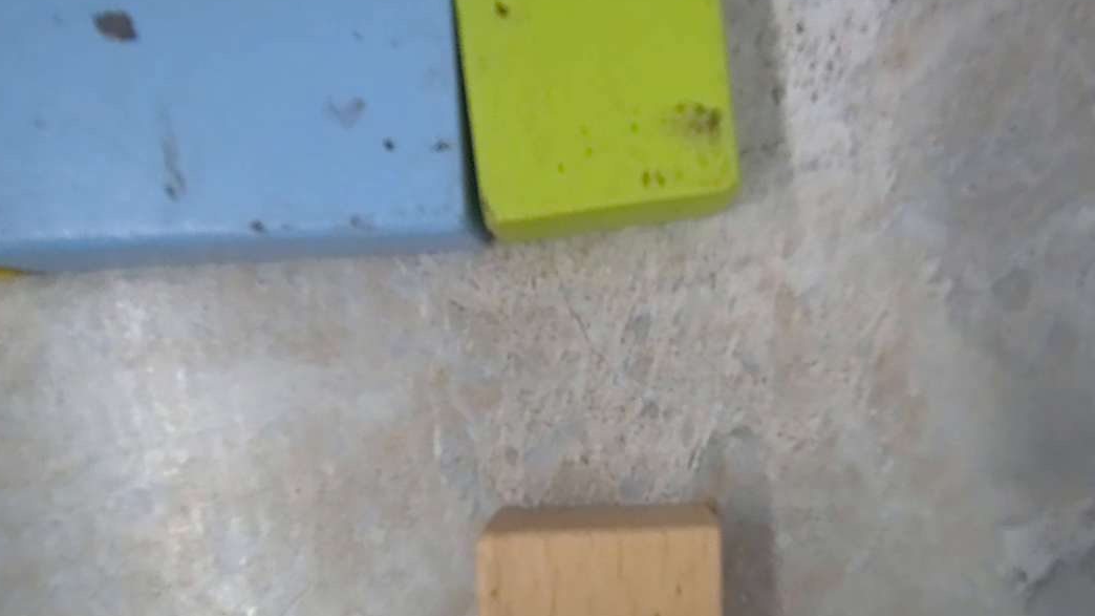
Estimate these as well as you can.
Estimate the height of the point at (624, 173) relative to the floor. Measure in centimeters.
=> Around 1.5 centimeters.
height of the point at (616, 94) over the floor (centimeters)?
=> Around 1.5 centimeters.
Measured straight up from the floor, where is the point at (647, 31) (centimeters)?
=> Around 1.5 centimeters.
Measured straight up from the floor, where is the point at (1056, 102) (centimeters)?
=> Around 0.0 centimeters.
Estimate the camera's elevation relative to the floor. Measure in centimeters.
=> Around 10.0 centimeters.
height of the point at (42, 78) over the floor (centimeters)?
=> Around 1.5 centimeters.
